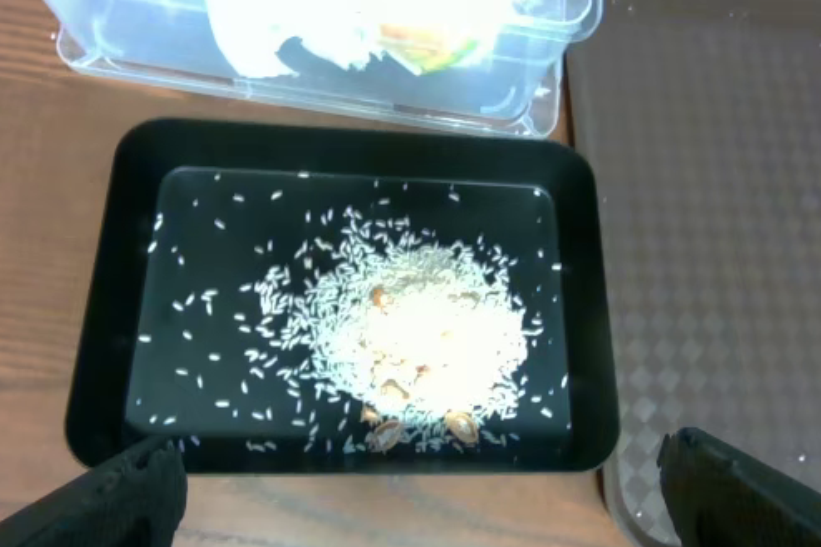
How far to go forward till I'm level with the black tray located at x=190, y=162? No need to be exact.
Looks like 25 cm.
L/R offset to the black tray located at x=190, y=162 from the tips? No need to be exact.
Probably 14 cm left.
